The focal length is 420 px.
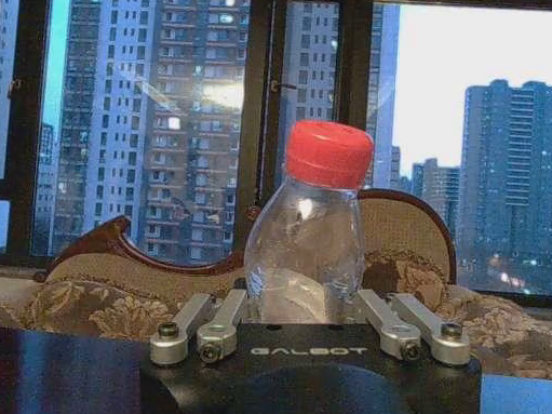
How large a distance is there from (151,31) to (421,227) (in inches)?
73.57

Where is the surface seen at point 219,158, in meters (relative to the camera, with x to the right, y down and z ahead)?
(-0.321, -0.283, 2.442)

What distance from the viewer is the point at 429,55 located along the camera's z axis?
7.660ft

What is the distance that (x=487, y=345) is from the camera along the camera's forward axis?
3.512 ft

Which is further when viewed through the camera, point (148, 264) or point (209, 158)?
point (209, 158)

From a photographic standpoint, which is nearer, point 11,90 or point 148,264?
point 148,264

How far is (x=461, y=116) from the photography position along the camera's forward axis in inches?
92.25

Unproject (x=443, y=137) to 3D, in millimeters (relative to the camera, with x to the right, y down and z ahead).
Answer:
(938, -389, 2352)

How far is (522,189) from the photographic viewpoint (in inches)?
92.40

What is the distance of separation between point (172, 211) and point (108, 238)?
0.773m

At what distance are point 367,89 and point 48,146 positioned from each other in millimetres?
1885

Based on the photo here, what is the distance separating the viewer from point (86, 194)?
2476mm

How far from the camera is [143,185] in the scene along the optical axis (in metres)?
2.465

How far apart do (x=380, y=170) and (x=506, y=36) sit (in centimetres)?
102.4

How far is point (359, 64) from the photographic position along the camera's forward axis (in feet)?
7.663

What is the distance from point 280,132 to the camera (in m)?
2.216

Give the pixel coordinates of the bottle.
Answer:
[303, 241]
